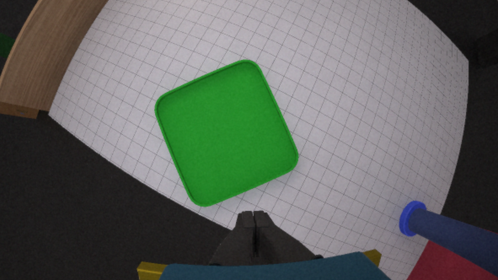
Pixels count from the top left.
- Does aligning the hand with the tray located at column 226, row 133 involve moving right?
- no
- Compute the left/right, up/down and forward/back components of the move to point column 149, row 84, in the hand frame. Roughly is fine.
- left: 7 in; up: 6 in; forward: 11 in
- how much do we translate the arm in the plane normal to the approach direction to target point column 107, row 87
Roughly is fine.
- left: 12 in; up: 6 in
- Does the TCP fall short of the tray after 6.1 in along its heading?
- yes
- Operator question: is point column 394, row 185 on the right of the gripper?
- yes
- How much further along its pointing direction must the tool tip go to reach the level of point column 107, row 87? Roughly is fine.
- roughly 11 in
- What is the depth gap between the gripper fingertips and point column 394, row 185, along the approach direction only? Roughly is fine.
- roughly 10 in
